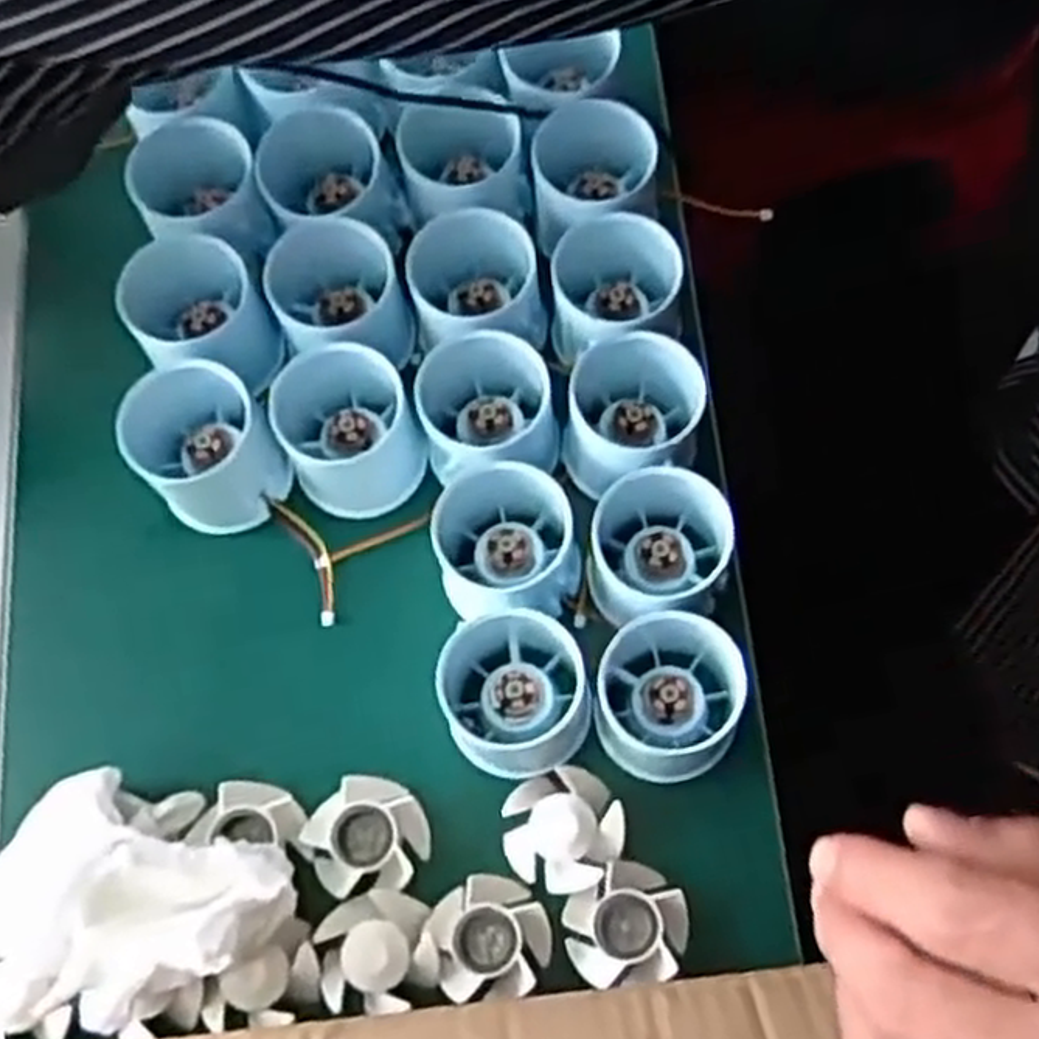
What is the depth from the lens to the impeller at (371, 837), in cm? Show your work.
Opposite edges: (296, 840), (431, 840)
Real span across the view ≈ 5.0 cm
Apparent span = 431 − 296 = 135 px
Focal length ≈ 1150 px
Distance = focal length × real span ÷ apparent span = 1150 × 5.0 ÷ 135 = 42.6 cm
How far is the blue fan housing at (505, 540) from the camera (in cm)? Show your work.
Opposite edges: (505, 461), (505, 610)
Real span across the view ≈ 5.7 cm
Apparent span = 610 − 461 = 149 px
Distance = focal length × real span ÷ apparent span = 1150 × 5.7 ÷ 149 = 44.0 cm
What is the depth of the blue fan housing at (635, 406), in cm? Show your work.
Opposite edges: (596, 343), (596, 501)
Real span across the view ≈ 6.2 cm
Apparent span = 501 − 343 = 158 px
Distance = focal length × real span ÷ apparent span = 1150 × 6.2 ÷ 158 = 45.1 cm
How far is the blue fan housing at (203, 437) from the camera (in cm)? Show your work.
Opposite edges: (135, 383), (267, 522)
Real span across the view ≈ 7.7 cm
Apparent span = √((267 − 135)² + (522 − 383)²) = 192 px
Distance = focal length × real span ÷ apparent span = 1150 × 7.7 ÷ 192 = 46.1 cm
